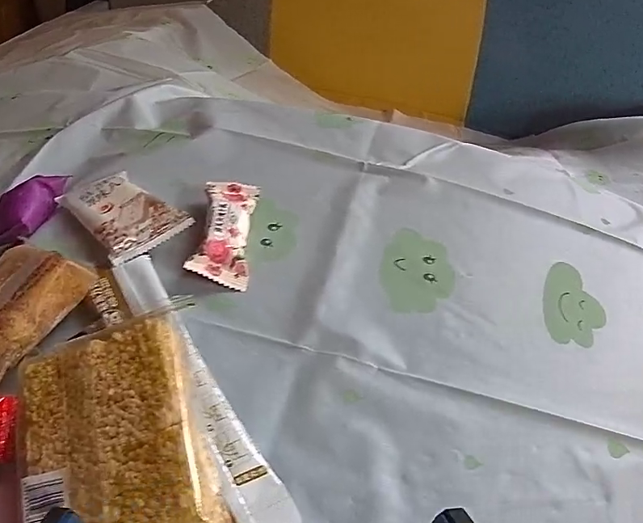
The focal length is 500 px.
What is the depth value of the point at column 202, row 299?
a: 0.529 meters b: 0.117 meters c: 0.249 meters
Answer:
c
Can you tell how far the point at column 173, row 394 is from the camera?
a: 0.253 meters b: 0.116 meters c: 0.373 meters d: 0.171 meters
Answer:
d
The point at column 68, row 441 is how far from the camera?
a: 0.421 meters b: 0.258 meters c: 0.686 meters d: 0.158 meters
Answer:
d
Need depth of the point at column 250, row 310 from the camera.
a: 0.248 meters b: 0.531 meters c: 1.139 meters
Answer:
a
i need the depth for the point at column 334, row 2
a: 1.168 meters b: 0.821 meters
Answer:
b
